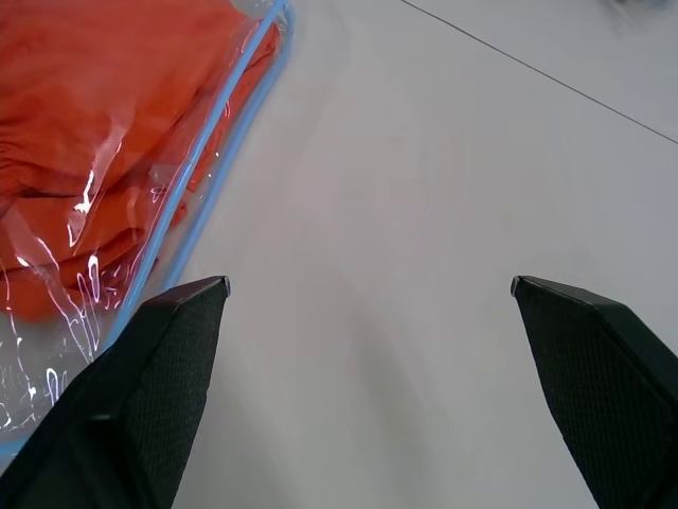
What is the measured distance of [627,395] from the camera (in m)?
0.063

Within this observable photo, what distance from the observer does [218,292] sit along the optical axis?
0.317 ft

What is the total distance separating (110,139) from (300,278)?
0.304ft

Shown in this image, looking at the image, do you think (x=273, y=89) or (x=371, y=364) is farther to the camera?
(x=273, y=89)

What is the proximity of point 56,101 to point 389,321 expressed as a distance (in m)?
0.158

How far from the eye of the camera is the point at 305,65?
0.794 feet

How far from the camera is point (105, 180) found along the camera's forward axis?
15.4cm

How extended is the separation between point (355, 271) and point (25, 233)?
12.6cm

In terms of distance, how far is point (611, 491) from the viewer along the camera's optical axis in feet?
0.216

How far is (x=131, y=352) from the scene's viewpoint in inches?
2.48

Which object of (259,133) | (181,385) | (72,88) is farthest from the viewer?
(259,133)

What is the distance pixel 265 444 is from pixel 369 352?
0.054 meters

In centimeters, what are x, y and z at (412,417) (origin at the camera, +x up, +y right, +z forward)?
(-6.4, 3.1, 16.4)

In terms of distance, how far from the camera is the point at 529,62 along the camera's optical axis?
28.2cm

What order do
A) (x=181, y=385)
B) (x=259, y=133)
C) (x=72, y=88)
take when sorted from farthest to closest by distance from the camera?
(x=259, y=133), (x=72, y=88), (x=181, y=385)

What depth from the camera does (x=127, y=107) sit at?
165 millimetres

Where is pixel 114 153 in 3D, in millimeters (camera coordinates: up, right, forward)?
(38, -83, 158)

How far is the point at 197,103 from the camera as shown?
0.610 feet

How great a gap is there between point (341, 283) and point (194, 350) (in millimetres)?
111

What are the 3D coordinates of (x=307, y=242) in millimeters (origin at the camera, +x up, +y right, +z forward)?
(5, -12, 193)

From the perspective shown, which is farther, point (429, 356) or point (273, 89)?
point (273, 89)

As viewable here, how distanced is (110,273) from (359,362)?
0.101 m
